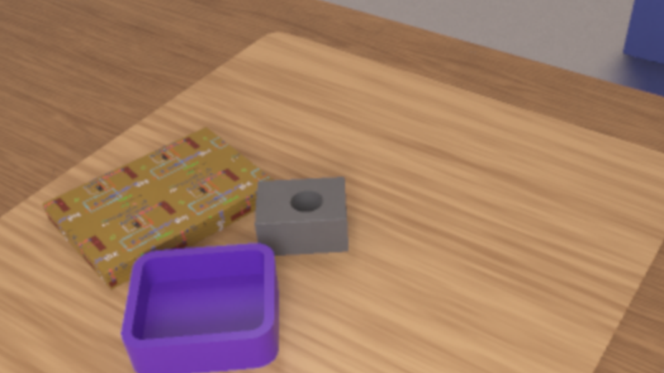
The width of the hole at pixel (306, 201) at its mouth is 2.2 cm.
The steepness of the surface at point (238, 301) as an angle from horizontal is 0 degrees.
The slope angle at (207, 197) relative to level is 0 degrees.
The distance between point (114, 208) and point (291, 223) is 13.0 cm.
